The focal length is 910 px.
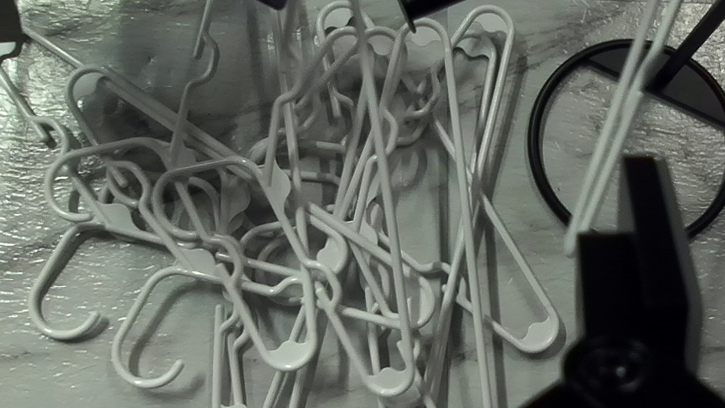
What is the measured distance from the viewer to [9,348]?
2.139ft

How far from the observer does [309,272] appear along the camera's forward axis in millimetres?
643

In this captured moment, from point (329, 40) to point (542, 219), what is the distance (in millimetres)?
198

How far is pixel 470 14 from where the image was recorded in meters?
0.67

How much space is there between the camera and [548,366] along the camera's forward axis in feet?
2.08

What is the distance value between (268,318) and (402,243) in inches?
4.10

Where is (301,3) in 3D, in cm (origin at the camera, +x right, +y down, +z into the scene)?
(-4.1, -14.5, 68.0)

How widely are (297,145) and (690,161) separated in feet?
0.94

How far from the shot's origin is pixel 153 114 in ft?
2.18

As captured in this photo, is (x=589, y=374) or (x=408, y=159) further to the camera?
(x=408, y=159)

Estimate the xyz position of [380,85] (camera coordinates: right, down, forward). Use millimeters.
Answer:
(14, -85, 667)

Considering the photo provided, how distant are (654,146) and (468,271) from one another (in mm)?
169

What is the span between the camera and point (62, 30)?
0.68 m

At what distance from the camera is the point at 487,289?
64.4 centimetres

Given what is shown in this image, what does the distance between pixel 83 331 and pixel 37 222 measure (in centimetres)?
8.0

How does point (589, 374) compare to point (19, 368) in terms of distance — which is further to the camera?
point (19, 368)

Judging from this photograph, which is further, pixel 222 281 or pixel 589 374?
pixel 222 281

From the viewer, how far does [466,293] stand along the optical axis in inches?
25.32

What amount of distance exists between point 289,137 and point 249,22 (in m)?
0.09

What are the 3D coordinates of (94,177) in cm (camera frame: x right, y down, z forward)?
(-17.7, -1.8, 66.5)

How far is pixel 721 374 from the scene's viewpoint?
0.63 m
